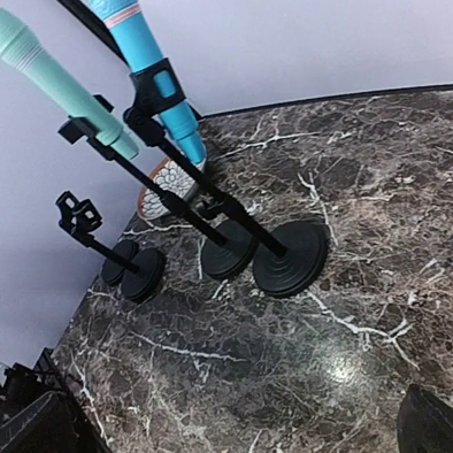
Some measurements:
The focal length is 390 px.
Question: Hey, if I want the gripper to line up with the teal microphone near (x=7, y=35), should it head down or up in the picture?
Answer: Up

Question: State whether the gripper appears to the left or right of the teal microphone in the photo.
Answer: Right

